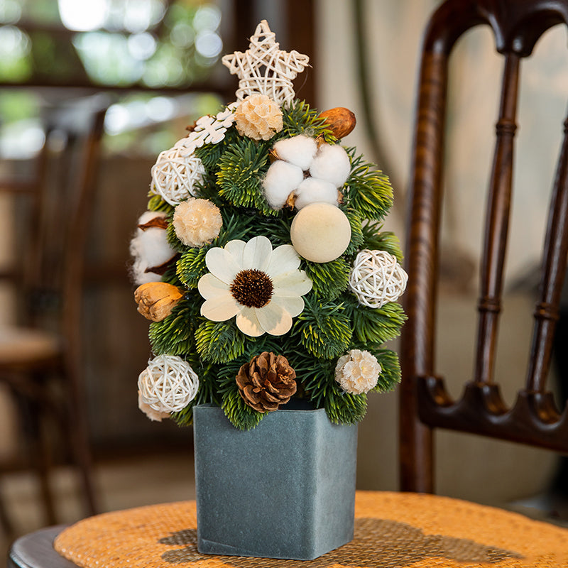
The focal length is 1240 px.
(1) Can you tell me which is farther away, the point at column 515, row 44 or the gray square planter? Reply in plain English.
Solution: That would be the point at column 515, row 44.
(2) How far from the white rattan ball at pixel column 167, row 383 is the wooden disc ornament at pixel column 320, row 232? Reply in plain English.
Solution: Estimated: 12.1 centimeters.
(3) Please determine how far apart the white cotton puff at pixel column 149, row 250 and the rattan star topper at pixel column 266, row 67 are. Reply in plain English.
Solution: Close to 12.5 centimeters.
